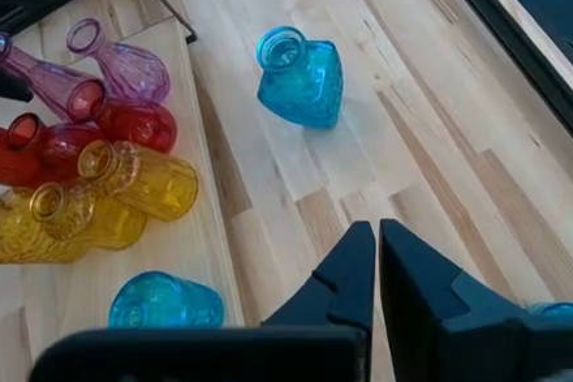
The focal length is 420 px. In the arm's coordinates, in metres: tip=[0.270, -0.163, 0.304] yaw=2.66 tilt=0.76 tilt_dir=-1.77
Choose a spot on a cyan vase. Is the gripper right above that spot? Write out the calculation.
Cyan vase: pixel (301, 78)
Where the gripper would land: (431, 305)
Offset right in the picture: about -0.096 m
Offset up in the picture: about 0.189 m
Picture right, in the arm's axes = (cos(yaw), sin(yaw)) = (cos(2.66), sin(2.66)) = (-0.886, 0.463)
Picture up, in the arm's axes = (-sin(yaw), cos(yaw)) = (-0.463, -0.886)
Move = offset right * picture right + offset up * picture up = -0.096 * (-0.886, 0.463) + 0.189 * (-0.463, -0.886) = (-0.002, -0.212) m
Goal = tip + move = (0.270, -0.163) + (-0.002, -0.212) = (0.268, -0.375) m
Length of the move = sqrt((-0.002)^2 + (-0.212)^2) = 0.212 m
Lined up (within 0.02 m)? 0.212 >= 0.02, so no
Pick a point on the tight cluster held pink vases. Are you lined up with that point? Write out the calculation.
Tight cluster held pink vases: pixel (133, 72)
Where the gripper would land: (431, 305)
Offset right in the picture: about -0.281 m
Offset up in the picture: about 0.227 m
Picture right, in the arm's axes = (cos(yaw), sin(yaw)) = (cos(2.66), sin(2.66)) = (-0.886, 0.463)
Picture up, in the arm's axes = (-sin(yaw), cos(yaw)) = (-0.463, -0.886)
Move = offset right * picture right + offset up * picture up = -0.281 * (-0.886, 0.463) + 0.227 * (-0.463, -0.886) = (0.144, -0.331) m
Goal = tip + move = (0.270, -0.163) + (0.144, -0.331) = (0.414, -0.494) m
Length of the move = sqrt(0.144^2 + (-0.331)^2) = 0.361 m
Lined up (within 0.02 m)? 0.361 >= 0.02, so no
